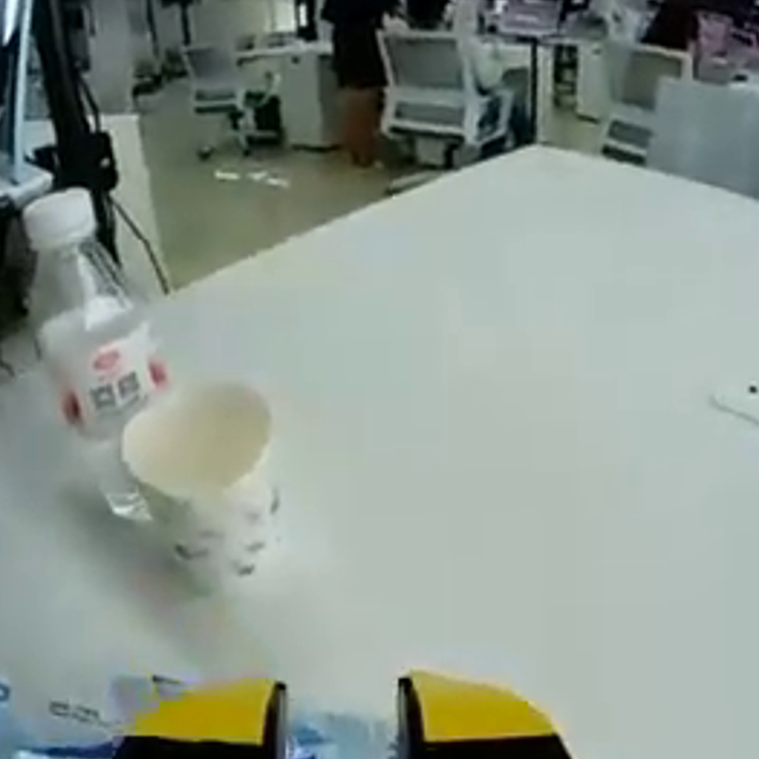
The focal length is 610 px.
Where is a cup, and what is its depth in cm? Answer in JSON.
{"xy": [197, 445], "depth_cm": 26.7}
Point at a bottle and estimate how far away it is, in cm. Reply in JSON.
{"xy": [88, 321], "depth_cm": 25.5}
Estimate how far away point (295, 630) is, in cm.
26.0
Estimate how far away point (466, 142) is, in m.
2.528
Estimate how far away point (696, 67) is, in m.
1.802
